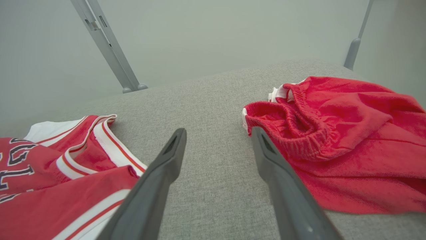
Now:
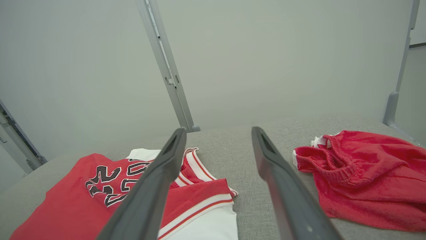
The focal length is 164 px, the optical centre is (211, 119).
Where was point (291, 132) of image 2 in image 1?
[245, 84]
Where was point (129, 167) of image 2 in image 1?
[11, 152]
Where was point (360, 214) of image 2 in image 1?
[329, 197]
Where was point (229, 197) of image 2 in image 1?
hidden
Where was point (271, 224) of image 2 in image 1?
[205, 223]
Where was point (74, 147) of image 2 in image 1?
out of view
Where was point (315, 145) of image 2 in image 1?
[273, 99]
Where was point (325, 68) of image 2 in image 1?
[290, 8]
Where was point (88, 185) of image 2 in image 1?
out of view
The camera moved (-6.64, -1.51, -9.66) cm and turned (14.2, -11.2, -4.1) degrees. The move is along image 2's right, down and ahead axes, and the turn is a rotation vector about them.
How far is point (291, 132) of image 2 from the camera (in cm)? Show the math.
Match in image 1: (245, 84)
Lens distortion: small
With the camera's turn undone = (245, 84) rotated by (-14.2, 11.2, 4.1) degrees = (280, 128)
Disparity in x = 280 - 291 = -11 px
Pixels from centre = 280 - 211 = 69 px
Depth = (focal length * move right - pixels from centre * move ahead) / disparity = (164 * (-6.64) - 69 * (-9.66)) / (-11) = (-1088.96 - (-666.54)) / (-11) = -422.42 / (-11) = 38.4 cm
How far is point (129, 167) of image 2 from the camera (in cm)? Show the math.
Match in image 1: (11, 152)
Lens distortion: too large to triangulate
Estimated depth ≈ 34.0 cm
